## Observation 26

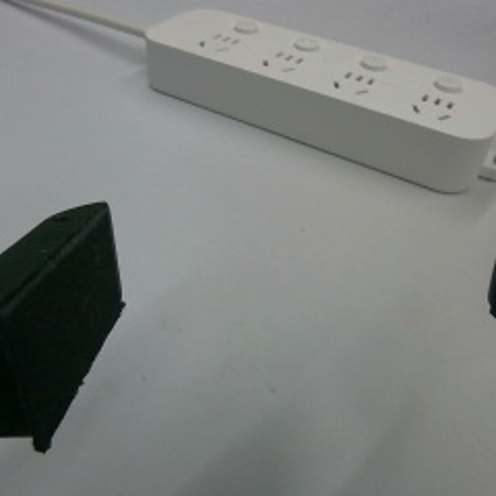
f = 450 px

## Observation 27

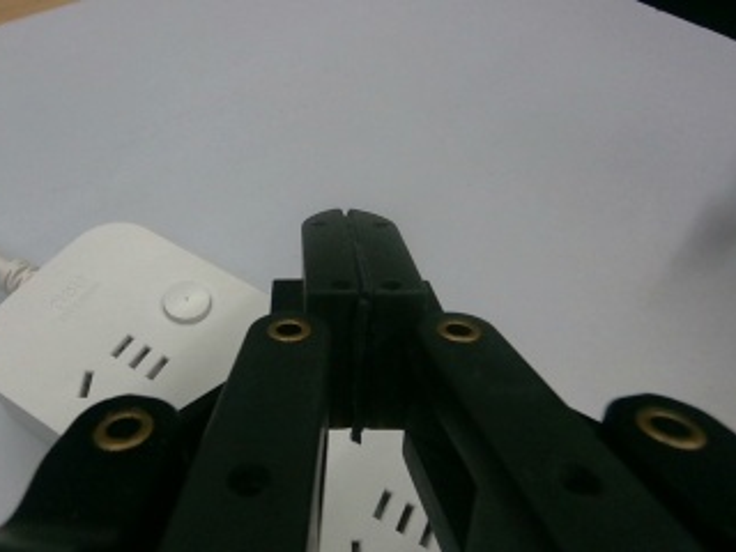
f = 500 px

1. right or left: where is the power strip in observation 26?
right
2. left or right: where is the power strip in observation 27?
left
